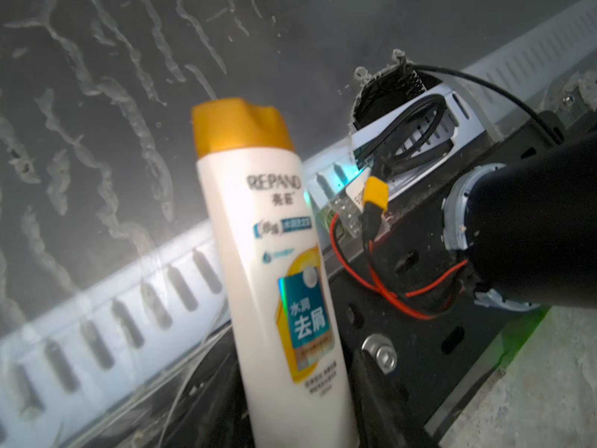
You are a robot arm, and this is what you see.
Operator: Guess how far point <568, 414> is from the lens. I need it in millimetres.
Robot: 161
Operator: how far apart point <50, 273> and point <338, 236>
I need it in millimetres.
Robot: 117
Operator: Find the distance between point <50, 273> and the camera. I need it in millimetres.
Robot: 94
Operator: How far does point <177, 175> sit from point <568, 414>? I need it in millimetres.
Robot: 263
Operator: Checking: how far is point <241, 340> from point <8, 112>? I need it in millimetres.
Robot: 127
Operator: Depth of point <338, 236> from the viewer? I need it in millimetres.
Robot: 120
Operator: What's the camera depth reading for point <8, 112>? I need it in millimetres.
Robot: 98
